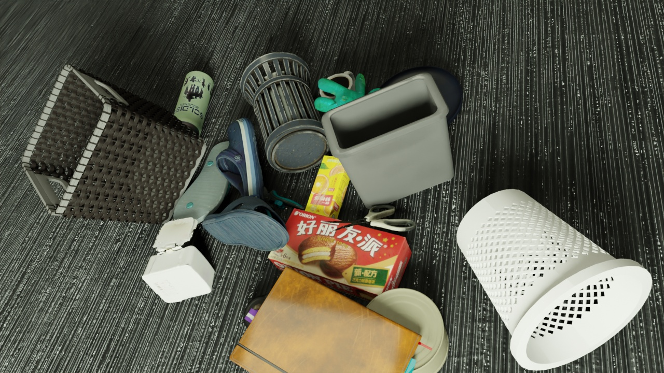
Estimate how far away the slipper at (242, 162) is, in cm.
101.9
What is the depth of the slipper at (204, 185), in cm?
107.3
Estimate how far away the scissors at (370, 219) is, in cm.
84.9
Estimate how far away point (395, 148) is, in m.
0.790
